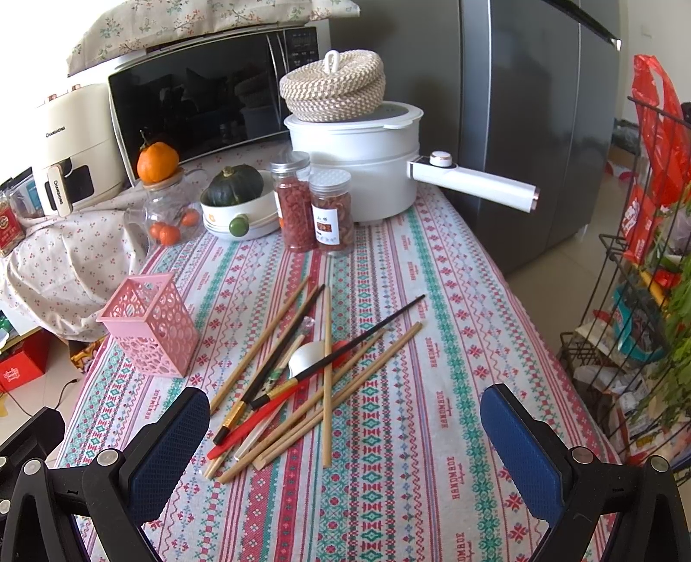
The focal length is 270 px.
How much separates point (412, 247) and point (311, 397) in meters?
0.289

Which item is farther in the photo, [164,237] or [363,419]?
[164,237]

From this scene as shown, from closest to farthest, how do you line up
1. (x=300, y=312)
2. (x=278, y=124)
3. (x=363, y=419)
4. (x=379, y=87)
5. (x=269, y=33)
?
(x=363, y=419) < (x=300, y=312) < (x=379, y=87) < (x=269, y=33) < (x=278, y=124)

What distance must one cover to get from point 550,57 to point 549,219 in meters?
0.512

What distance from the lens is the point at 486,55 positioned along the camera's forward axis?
1.354 ft

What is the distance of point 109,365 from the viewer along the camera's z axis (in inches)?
13.15

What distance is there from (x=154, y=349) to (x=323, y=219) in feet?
0.909

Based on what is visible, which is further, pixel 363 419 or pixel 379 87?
pixel 379 87

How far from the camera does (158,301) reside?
0.281 m

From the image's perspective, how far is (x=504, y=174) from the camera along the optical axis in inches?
23.48

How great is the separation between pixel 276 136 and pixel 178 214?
0.293 m

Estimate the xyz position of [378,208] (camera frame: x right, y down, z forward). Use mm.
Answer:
(51, -135, 510)

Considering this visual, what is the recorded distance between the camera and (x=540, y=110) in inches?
21.56

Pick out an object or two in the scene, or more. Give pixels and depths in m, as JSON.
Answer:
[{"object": "microwave door", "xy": [194, 108], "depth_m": 0.514}]

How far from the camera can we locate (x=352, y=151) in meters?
0.437

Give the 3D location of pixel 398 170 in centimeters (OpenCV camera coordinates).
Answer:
(8.2, -19.1, 47.9)

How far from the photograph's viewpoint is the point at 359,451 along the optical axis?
0.832 feet

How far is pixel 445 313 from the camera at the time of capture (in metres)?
0.375
